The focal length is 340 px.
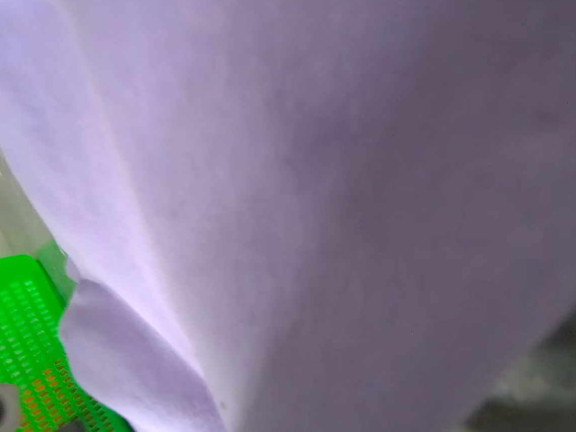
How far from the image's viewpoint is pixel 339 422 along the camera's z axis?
0.237 feet

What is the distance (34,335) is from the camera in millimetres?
377

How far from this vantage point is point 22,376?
0.35 m

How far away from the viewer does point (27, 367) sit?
360mm

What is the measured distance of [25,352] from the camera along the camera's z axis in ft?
1.20

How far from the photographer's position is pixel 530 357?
0.06 metres

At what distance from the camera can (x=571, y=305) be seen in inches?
2.19
